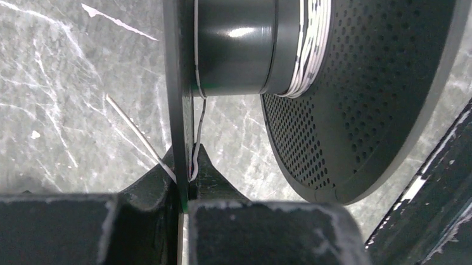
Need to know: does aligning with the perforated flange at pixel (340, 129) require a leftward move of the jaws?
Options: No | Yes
No
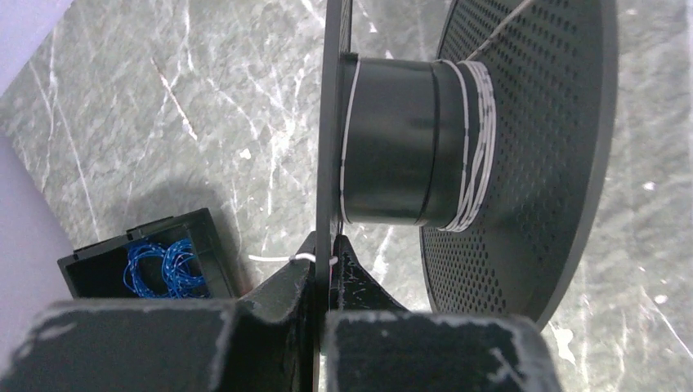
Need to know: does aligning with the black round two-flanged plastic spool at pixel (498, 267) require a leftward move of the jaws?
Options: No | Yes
No
